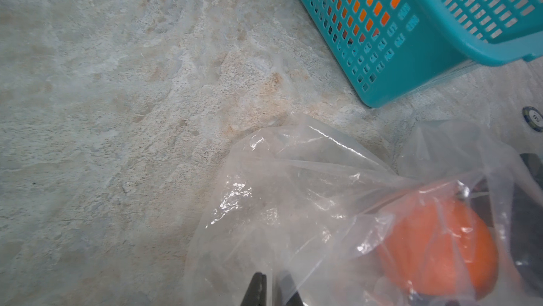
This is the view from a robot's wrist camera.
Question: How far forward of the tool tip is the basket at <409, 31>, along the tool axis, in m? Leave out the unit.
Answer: 0.108

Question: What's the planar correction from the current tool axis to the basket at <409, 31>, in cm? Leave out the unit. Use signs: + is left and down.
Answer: -10.0, -10.3

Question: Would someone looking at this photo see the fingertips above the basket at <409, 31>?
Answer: no

